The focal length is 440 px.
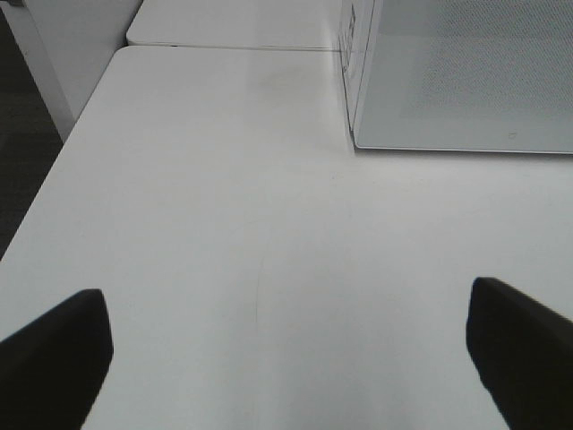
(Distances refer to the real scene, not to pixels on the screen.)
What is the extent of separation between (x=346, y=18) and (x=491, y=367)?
58.2cm

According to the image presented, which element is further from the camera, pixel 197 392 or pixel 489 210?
pixel 489 210

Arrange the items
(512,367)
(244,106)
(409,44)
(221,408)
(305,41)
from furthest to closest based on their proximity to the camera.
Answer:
(305,41) > (244,106) > (409,44) > (221,408) > (512,367)

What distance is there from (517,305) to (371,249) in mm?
348

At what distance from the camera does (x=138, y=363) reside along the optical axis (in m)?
0.364

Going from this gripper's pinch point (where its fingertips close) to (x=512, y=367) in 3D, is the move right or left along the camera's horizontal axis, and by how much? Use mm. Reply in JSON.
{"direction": "right", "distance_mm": 52}

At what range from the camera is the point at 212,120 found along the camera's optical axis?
22.98 inches

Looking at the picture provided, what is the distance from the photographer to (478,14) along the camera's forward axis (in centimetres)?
41.2

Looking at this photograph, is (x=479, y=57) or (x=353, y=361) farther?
(x=479, y=57)

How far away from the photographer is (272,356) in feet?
1.211

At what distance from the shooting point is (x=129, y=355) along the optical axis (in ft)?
1.210

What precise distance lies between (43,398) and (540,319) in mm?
104

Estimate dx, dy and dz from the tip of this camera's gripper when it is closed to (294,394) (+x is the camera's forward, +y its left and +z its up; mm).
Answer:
(228, -7, -124)

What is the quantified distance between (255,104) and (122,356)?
1.202 feet

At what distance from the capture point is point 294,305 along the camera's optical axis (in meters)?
0.402

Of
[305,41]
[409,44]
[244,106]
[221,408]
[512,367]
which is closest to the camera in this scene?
[512,367]

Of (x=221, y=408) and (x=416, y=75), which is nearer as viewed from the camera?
(x=221, y=408)

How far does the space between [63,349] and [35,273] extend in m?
0.375

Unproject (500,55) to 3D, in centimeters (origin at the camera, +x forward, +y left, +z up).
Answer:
(44.2, -21.4, 13.9)

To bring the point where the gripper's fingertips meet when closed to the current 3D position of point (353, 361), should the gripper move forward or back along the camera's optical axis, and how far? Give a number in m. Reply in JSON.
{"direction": "forward", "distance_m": 0.246}

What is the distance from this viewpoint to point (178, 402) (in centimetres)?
34.4

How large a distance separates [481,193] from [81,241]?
0.431 meters

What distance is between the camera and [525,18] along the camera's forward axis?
0.414 meters

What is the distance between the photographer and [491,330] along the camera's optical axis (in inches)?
4.29

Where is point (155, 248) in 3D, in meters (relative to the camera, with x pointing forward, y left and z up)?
(0.442, 0.129, -0.053)

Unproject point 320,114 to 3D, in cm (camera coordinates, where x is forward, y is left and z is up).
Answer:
(59.6, -4.9, 11.0)

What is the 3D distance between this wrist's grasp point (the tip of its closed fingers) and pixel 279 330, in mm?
277
